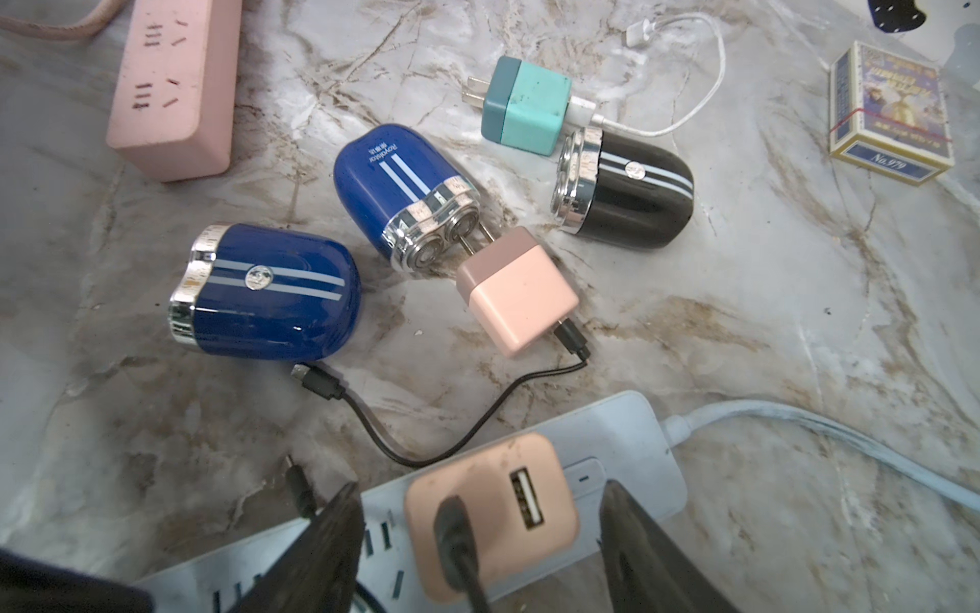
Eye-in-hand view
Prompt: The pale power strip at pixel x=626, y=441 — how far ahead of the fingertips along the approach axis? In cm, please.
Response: 3cm

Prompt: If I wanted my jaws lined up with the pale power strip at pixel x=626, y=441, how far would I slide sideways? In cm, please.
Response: 5cm right

